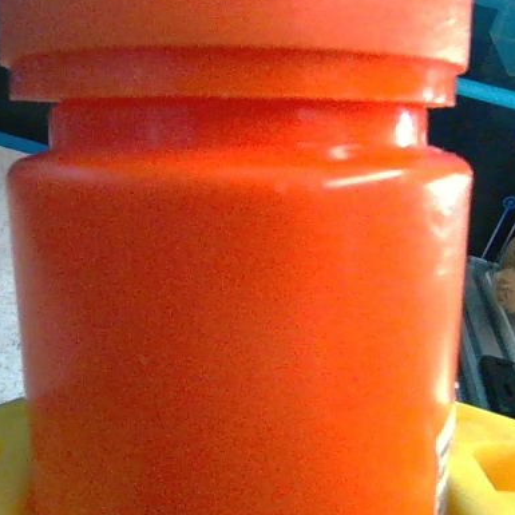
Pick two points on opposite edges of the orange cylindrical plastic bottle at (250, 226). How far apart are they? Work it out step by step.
True size ≈ 4.6 cm
Edge pixels: (11, 226), (467, 226)
Size in pixels = 467 − 11 = 456 px
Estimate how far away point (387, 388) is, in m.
0.048
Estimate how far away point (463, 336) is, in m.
0.526
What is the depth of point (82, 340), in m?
0.048
